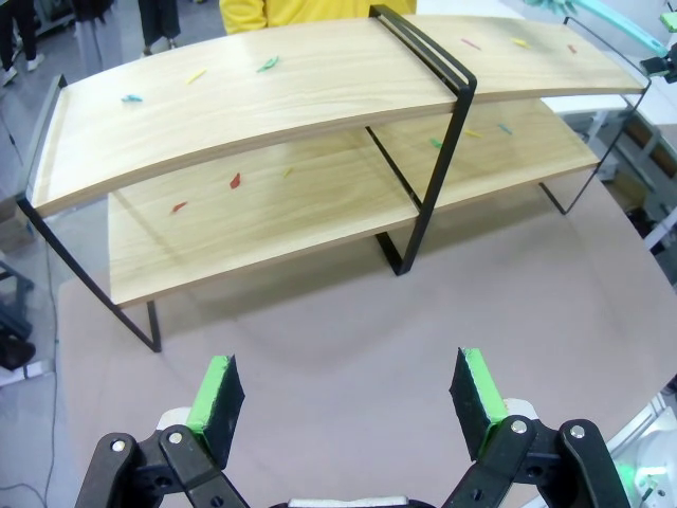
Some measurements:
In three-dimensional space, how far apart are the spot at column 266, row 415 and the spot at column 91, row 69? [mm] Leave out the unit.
2746
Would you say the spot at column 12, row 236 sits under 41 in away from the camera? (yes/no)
no
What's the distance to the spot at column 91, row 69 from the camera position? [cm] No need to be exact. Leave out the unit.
206
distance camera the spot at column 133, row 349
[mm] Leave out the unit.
525
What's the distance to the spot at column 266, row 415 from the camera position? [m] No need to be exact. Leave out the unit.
0.49
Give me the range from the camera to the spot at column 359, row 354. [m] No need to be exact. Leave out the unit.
0.55
